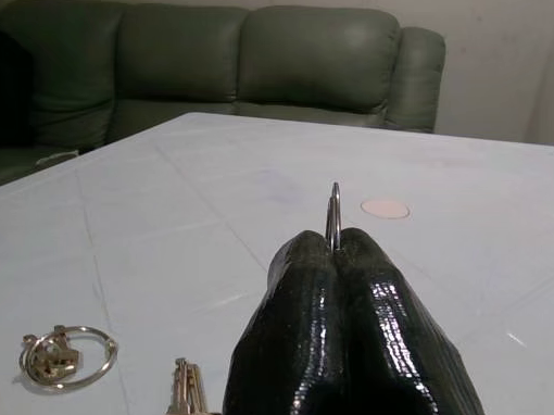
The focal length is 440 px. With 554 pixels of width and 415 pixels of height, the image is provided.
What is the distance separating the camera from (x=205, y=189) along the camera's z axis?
0.481 meters

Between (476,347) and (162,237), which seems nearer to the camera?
(476,347)

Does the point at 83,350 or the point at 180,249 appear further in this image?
the point at 180,249

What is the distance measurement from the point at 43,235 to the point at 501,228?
0.410 meters

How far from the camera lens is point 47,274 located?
0.310 metres

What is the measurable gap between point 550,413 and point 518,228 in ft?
0.809

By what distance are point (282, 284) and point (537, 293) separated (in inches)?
12.13

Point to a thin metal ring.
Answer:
[334,216]

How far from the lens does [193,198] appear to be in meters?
0.455

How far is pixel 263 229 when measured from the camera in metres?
0.392

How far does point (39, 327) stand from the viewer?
0.255 metres

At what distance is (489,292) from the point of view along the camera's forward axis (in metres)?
0.309

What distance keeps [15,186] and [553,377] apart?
0.494m

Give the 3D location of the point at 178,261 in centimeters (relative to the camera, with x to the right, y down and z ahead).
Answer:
(-7.4, 4.1, 33.4)

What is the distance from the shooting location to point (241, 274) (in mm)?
319

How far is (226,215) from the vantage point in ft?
1.369

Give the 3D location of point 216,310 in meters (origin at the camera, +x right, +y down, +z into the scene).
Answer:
(-0.038, 0.065, 0.277)

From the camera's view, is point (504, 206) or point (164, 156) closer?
point (504, 206)
